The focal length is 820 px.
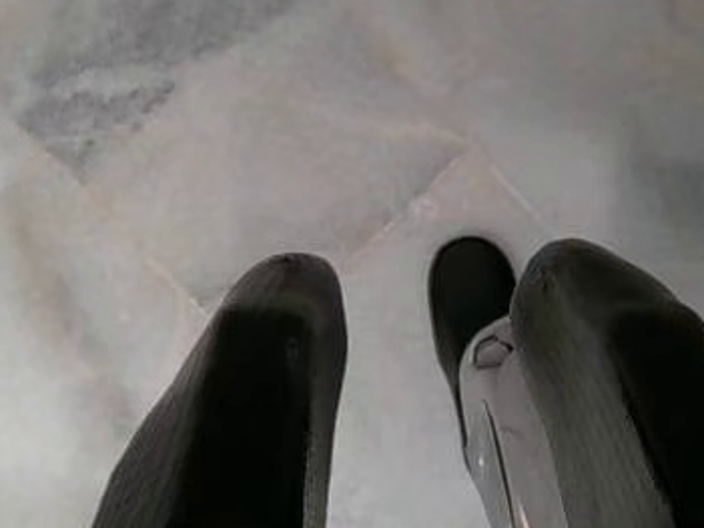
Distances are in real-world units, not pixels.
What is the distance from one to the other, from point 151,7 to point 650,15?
400 millimetres

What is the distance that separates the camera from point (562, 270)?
9.1 centimetres

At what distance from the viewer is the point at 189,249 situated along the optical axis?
0.675m

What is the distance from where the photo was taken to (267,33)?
655mm

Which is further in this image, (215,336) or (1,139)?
(1,139)

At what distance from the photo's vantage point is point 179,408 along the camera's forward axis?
0.069 meters

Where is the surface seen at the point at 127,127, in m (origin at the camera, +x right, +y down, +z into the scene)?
(-0.185, -0.113, 0.674)

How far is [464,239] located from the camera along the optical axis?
0.650 m

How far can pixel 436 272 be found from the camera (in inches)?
25.60

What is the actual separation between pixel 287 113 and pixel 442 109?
4.89 inches

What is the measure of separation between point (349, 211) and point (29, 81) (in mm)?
291

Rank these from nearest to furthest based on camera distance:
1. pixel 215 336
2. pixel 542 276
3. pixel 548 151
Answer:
1. pixel 215 336
2. pixel 542 276
3. pixel 548 151

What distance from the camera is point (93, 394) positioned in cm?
69.4

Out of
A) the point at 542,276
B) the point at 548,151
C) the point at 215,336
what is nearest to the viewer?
the point at 215,336

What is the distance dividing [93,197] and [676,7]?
49.3cm

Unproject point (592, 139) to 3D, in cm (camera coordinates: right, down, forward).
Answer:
(18.9, -9.8, 63.4)

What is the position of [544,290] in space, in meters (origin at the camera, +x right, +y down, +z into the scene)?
(0.022, 0.003, 0.093)

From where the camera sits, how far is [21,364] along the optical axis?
0.700 metres

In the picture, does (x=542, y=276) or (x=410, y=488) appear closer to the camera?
(x=542, y=276)

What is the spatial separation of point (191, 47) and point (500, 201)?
28.0 cm

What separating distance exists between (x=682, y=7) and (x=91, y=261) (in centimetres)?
51.8

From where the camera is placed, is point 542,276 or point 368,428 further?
point 368,428

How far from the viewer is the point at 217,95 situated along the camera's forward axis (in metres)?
0.663
